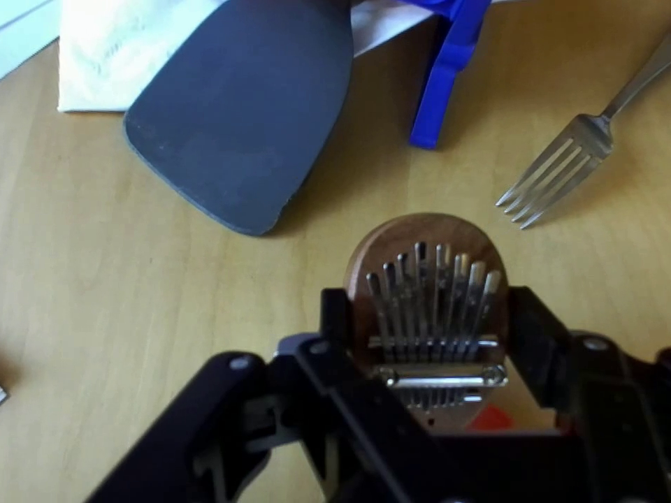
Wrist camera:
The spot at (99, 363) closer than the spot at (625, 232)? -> Yes
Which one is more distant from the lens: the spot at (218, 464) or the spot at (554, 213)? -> spot at (554, 213)
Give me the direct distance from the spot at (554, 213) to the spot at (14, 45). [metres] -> 0.299
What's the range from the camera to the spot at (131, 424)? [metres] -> 0.230
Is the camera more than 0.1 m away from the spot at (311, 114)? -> Yes
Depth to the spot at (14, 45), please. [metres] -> 0.260
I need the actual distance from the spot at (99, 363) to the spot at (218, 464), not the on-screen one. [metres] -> 0.164
